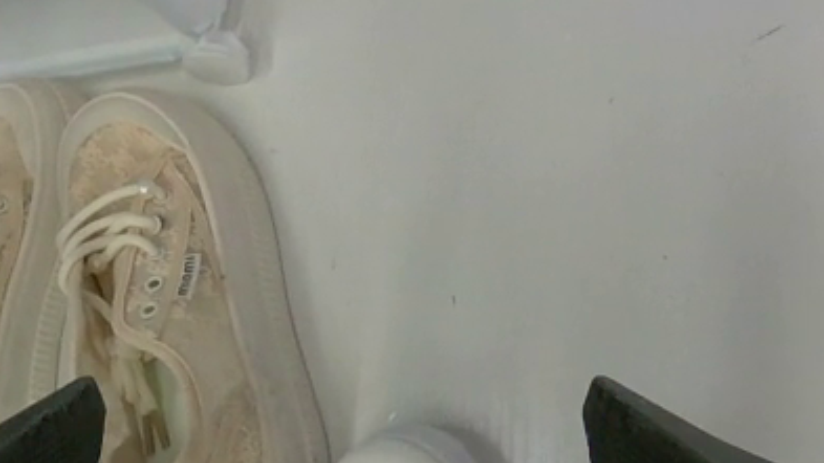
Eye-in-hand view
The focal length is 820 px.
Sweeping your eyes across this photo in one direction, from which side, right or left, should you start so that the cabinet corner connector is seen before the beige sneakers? Right
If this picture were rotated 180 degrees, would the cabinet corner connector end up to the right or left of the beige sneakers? Left
